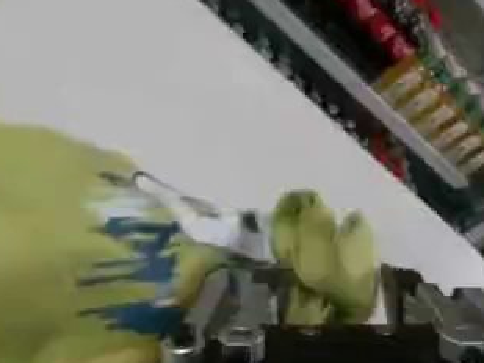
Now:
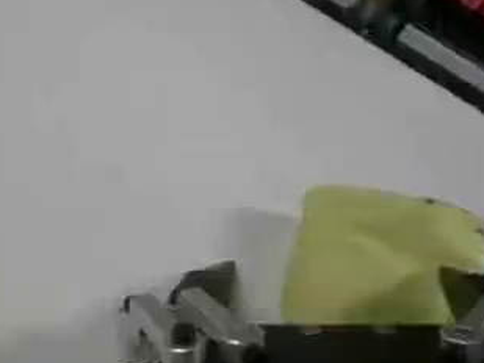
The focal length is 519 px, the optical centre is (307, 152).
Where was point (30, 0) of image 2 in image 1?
out of view
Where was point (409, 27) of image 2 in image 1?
out of view
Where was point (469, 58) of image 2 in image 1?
[307, 25]
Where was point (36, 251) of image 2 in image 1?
out of view
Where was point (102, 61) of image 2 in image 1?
out of view
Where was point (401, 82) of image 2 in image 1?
[190, 22]
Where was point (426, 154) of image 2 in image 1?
[185, 105]
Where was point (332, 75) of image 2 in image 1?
out of view
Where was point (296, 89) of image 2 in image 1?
out of view
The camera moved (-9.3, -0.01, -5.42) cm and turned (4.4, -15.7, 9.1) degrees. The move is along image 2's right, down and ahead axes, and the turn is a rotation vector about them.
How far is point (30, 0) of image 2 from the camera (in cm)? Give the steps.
Same point in image 1: out of view, so can't triangulate
Estimated depth ≈ 30.8 cm
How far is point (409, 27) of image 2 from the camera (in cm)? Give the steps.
Same point in image 1: out of view, so can't triangulate
Estimated depth ≈ 111.3 cm
